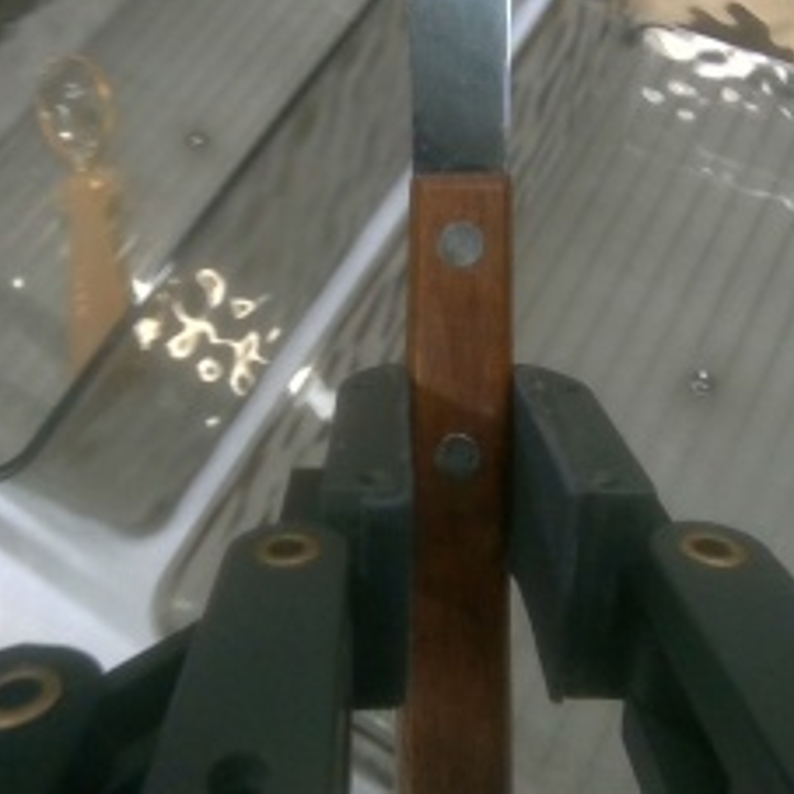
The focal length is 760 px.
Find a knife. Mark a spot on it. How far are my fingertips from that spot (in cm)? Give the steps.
Where the fingertips would meet: pixel (450, 418), depth ~ 11.2 cm
Knife: pixel (456, 708), depth ~ 8.6 cm
Forward = object depth - fingertip depth = 8.6 - 11.2 = -2.6 cm
Right of the fingertips ~ -0.1 cm
Down from the fingertips ~ 3.1 cm
Straight-line distance = sqrt(forward**2 + right**2 + down**2) = sqrt((-2.6)**2 + (-0.1)**2 + 3.1**2) = 4.0 cm
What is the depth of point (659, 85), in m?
0.27
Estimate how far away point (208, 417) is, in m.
0.22
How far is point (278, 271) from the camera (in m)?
0.22
